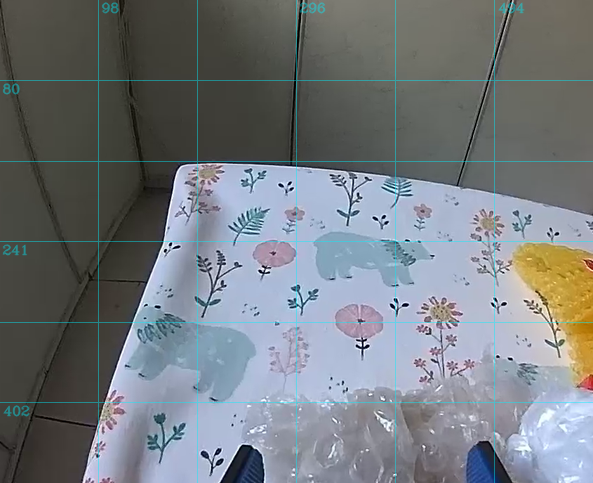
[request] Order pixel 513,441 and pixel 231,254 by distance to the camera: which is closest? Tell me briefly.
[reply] Pixel 513,441, it seems.
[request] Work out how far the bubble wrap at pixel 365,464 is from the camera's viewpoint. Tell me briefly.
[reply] Looks like 111 mm.
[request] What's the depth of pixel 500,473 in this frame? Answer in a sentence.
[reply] Its depth is about 83 mm.
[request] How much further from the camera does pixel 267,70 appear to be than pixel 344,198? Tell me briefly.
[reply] Something like 613 mm.
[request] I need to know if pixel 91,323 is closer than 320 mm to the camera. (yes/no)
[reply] No.
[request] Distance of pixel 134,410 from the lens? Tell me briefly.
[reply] Somewhere near 158 mm.
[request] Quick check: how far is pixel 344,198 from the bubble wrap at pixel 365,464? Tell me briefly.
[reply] About 175 mm apart.
